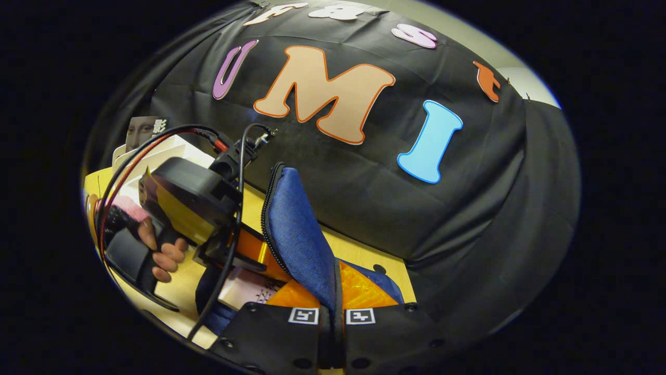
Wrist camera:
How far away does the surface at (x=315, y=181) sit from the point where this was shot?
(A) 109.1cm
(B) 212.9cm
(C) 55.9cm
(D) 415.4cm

C

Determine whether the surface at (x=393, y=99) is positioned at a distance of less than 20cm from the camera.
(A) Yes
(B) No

B

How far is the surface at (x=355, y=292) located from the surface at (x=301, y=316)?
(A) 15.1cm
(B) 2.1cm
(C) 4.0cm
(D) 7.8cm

C

